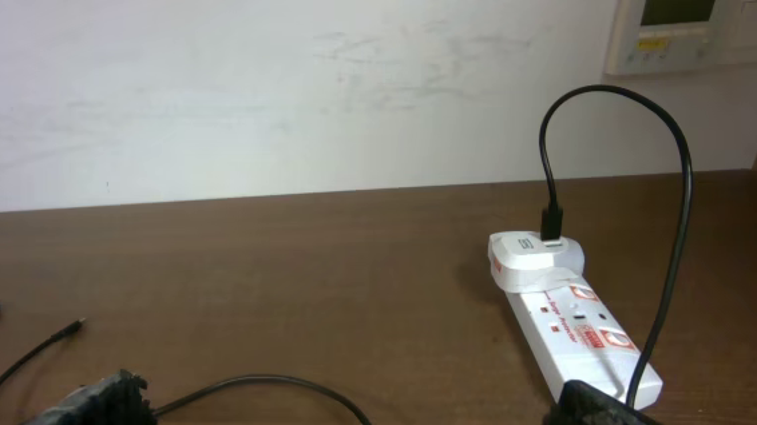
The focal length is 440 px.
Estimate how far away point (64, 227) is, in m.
0.585
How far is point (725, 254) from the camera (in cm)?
43.0
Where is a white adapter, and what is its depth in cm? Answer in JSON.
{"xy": [586, 352], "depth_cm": 29.3}
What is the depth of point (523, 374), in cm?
31.3
